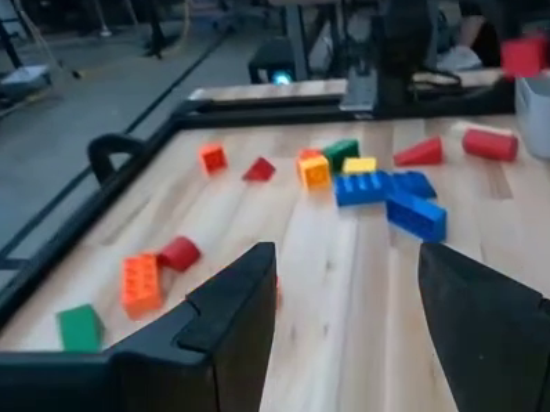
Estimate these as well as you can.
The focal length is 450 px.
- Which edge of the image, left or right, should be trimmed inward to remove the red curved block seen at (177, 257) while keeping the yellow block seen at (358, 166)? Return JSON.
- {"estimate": "left"}
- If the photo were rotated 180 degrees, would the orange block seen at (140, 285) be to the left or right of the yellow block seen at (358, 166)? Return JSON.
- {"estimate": "right"}
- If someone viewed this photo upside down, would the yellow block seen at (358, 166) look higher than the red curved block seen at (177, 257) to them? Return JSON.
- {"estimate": "no"}
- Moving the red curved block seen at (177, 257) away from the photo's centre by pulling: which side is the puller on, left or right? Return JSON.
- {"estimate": "left"}
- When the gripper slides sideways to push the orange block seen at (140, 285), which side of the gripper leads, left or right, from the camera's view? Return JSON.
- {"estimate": "left"}
